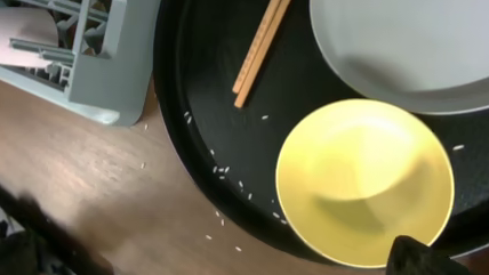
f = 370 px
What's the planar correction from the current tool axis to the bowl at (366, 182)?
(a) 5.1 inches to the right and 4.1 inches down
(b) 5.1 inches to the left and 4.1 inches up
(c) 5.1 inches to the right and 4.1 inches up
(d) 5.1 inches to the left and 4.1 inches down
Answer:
(a)
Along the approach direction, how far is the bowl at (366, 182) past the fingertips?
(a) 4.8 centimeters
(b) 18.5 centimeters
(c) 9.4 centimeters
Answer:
(b)
